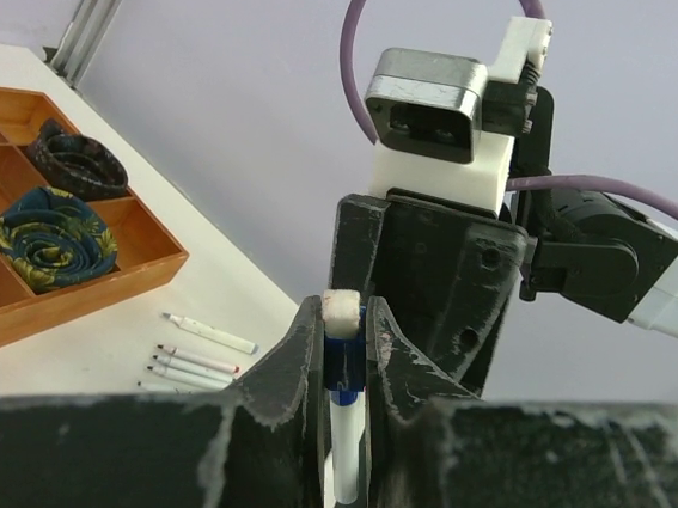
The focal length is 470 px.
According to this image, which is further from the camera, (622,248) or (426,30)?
(426,30)

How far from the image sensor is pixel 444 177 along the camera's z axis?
0.192 m

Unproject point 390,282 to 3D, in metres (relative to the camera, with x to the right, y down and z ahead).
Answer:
(0.022, 0.012, 0.197)

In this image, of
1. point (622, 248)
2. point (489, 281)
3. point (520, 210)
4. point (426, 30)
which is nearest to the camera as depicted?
point (489, 281)

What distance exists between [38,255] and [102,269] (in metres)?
0.052

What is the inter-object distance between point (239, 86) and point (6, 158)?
0.320 m

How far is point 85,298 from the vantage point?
15.85 inches

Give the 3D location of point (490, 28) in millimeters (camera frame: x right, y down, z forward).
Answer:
(186, -277, 557)

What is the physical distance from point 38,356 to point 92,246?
101 millimetres

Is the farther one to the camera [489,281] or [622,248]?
[622,248]

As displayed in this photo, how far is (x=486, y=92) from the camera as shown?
16.3 centimetres

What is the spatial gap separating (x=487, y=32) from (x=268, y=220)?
1.303 ft

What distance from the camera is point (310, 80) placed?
2.097ft

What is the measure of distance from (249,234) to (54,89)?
331mm

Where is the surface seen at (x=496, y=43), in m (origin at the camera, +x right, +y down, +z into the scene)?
(0.194, -0.259, 0.561)

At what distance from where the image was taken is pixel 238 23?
0.645m

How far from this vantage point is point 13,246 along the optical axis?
36.8 centimetres

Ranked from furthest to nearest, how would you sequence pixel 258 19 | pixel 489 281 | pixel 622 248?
pixel 258 19 → pixel 622 248 → pixel 489 281

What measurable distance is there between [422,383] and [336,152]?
60.1 cm

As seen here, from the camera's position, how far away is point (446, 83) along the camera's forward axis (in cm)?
16.2

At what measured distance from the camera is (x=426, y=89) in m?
0.163

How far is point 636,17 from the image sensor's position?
0.498 meters

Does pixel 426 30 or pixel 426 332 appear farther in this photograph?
pixel 426 30
